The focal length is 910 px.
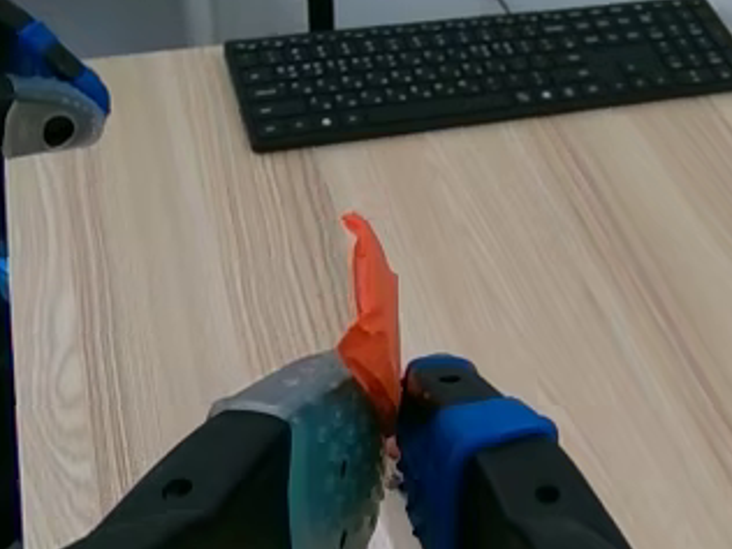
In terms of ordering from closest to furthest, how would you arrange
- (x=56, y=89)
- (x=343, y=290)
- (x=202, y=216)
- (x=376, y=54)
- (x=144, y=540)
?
(x=144, y=540) → (x=56, y=89) → (x=343, y=290) → (x=202, y=216) → (x=376, y=54)

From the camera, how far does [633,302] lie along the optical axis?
564 mm

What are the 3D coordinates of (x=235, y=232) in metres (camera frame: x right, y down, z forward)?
(-0.082, -0.026, 0.603)

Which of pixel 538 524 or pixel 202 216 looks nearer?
pixel 538 524

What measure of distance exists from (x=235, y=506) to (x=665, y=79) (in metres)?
0.69

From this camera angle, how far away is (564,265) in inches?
23.06

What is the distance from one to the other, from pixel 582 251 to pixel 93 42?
2.303ft

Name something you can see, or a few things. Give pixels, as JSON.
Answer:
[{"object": "orange tag", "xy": [374, 311]}]

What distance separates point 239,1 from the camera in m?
1.11

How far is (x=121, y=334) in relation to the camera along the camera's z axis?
54.4cm

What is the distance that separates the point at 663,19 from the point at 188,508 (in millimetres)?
765

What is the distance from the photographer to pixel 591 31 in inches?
29.35

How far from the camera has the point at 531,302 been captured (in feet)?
1.85

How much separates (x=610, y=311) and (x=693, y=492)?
0.436ft

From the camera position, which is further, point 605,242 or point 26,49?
point 605,242

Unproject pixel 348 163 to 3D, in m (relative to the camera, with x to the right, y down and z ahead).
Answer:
(-0.010, -0.077, 0.651)

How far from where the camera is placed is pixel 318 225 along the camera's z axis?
0.61 metres

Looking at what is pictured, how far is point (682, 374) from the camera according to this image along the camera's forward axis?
1.723 ft
